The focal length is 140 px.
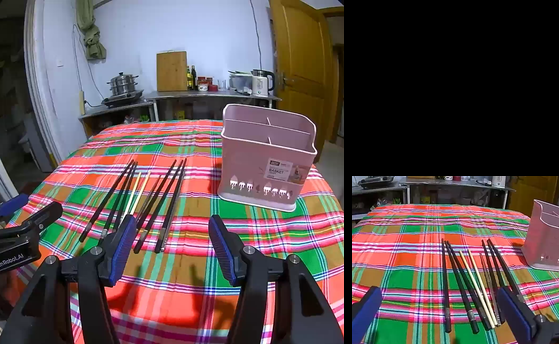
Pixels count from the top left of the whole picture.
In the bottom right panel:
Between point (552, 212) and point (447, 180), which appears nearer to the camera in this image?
point (552, 212)

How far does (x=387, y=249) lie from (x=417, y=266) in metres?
0.094

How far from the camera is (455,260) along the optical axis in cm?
30.3

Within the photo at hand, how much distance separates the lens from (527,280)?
272 millimetres

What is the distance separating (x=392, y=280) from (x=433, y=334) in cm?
12.1

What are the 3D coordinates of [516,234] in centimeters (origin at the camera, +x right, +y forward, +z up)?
(20.0, 44.1, 8.1)

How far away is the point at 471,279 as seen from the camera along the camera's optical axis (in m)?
0.261

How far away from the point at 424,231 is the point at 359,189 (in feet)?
3.868

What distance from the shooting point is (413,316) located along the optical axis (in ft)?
0.620

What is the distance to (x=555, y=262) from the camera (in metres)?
0.296

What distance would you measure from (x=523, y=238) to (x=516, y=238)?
0.030 m

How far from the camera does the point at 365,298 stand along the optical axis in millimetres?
78

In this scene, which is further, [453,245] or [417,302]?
[453,245]

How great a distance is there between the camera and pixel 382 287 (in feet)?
0.720

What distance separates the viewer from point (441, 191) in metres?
1.497

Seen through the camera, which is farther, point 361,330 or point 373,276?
point 373,276

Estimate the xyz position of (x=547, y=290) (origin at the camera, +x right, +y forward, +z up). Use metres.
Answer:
(0.193, 0.252, -0.068)

